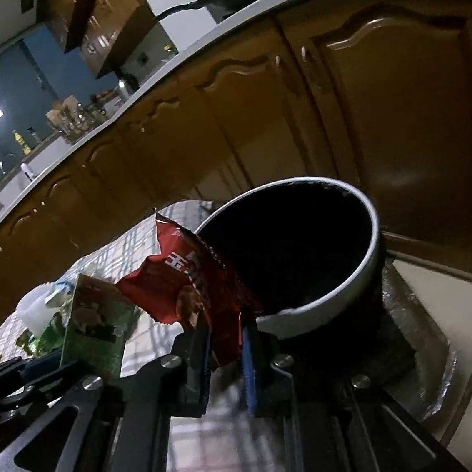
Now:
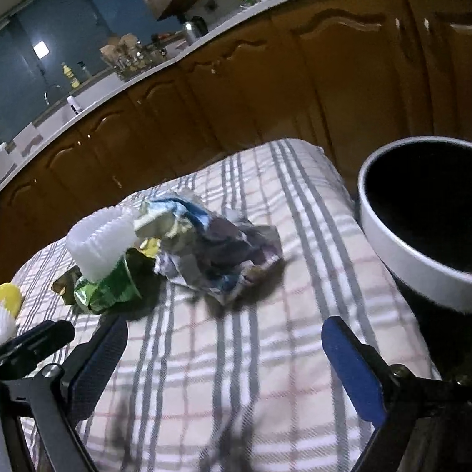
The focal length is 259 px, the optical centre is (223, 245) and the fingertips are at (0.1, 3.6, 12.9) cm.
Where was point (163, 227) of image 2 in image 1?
[60, 301]
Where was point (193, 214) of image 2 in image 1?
[73, 293]
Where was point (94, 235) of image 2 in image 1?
[30, 307]
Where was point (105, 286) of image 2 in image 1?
[44, 339]
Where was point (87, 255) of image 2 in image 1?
[29, 320]
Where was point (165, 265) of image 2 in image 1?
[67, 323]
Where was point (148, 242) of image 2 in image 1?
[63, 309]
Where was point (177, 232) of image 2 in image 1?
[66, 303]
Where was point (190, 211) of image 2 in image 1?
[72, 290]
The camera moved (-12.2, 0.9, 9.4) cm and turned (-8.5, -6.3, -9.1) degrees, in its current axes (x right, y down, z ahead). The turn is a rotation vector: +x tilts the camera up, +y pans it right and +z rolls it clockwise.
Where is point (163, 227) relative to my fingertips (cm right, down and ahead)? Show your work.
Same point in image 1: (60, 301)
Lens distortion: too large to triangulate
Depth: about 18.1 cm
Right of the camera = (x - centre x) * depth / focal length = (163 - 223) * 18.1 / 259 = -4.2 cm
Down from the camera = (y - centre y) * depth / focal length = (227 - 245) * 18.1 / 259 = -1.3 cm
Offset = (right, down, depth) - fingertips = (-4.2, -1.3, 18.1) - (0.1, 3.6, 12.9) = (-4.3, -4.9, 5.2) cm
Between the fingers? no
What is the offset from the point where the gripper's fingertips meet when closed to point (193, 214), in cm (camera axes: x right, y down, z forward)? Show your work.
Same point in image 1: (73, 293)
Lens distortion: too large to triangulate
Depth: about 18.3 cm
Right of the camera = (x - centre x) * depth / focal length = (193 - 223) * 18.3 / 259 = -2.1 cm
Down from the camera = (y - centre y) * depth / focal length = (214 - 245) * 18.3 / 259 = -2.2 cm
Offset = (right, down, depth) - fingertips = (-2.1, -2.2, 18.3) - (0.1, 3.6, 12.9) = (-2.2, -5.8, 5.4) cm
Between the fingers? no
